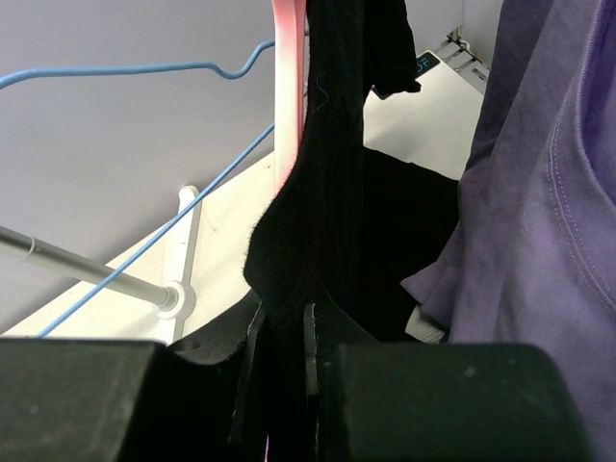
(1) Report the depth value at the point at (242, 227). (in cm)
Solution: 59.0
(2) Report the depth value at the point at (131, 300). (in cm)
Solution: 60.0
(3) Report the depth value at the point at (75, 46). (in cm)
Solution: 38.9
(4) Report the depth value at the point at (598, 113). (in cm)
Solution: 16.2
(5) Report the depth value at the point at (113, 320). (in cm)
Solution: 59.6
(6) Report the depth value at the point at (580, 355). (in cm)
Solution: 15.2
